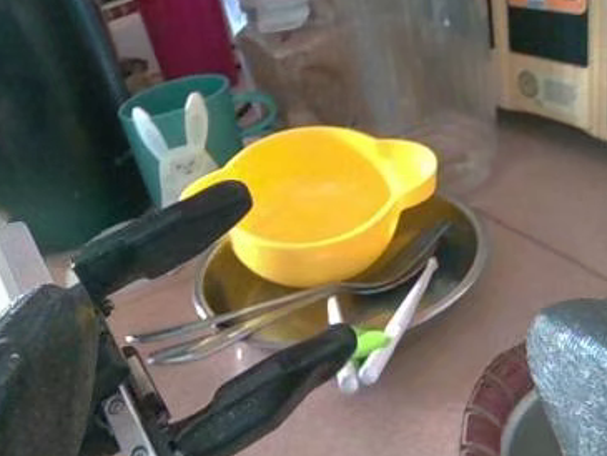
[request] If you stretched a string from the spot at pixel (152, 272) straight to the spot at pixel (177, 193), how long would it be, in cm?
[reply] Estimated: 24.5 centimeters.
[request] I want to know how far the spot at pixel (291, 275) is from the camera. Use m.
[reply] Around 0.357 meters.
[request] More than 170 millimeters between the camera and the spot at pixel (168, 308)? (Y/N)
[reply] Y
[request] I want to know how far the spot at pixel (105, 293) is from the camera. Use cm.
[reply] The depth is 23.8 centimeters.
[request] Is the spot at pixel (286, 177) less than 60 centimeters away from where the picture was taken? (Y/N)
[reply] Y
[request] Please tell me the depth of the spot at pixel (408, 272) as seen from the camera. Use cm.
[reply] 37.1 centimeters or so.
